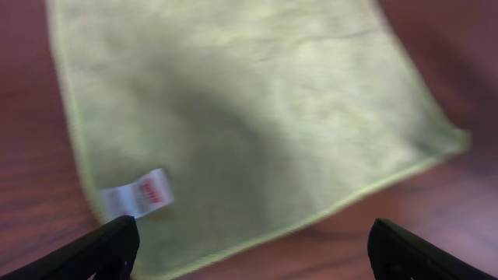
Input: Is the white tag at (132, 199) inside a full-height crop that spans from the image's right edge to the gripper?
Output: No
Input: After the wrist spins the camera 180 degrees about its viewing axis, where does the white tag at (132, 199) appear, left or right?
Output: Right
